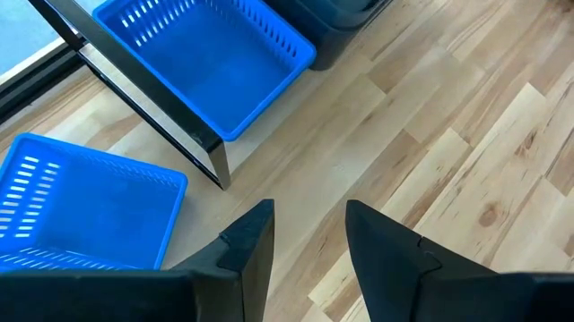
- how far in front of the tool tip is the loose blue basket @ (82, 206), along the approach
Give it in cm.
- About 16.9 cm along the axis.
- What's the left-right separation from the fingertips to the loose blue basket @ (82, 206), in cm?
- Maybe 22.6 cm left.
